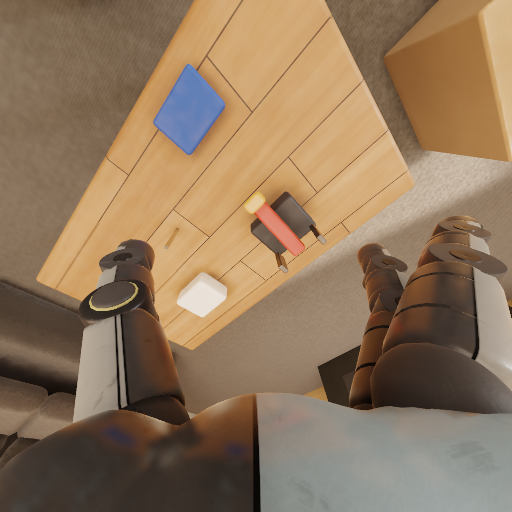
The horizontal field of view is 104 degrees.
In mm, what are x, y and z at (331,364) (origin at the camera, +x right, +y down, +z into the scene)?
(909, 1307, 2412)

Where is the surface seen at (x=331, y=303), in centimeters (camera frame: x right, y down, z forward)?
(71.8, 45.2, 190.4)

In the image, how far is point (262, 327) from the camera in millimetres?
2040

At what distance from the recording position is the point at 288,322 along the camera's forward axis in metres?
2.02

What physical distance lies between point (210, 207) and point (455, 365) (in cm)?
53.6

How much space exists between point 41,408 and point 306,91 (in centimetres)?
230.5

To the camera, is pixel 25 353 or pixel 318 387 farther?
pixel 318 387

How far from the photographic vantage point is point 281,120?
0.43 m

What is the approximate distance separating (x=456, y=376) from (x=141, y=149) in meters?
0.57

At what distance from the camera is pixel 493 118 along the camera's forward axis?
742 millimetres

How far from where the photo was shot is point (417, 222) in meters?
1.48

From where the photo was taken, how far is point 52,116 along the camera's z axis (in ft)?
3.34

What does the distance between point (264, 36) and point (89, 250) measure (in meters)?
0.66

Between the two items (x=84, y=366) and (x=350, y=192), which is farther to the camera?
(x=350, y=192)

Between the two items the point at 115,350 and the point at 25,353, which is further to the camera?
the point at 25,353

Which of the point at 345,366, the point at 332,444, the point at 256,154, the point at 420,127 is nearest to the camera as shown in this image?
the point at 332,444

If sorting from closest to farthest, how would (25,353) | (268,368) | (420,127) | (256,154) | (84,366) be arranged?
(84,366) < (256,154) < (420,127) < (25,353) < (268,368)

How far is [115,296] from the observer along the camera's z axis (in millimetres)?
89

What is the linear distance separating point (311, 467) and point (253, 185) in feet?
1.72

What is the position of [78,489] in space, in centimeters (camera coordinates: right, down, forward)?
(-2.5, 3.3, 2.9)

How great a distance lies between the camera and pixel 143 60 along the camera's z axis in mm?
926

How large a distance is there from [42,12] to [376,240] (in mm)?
2143

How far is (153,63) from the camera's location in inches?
36.76
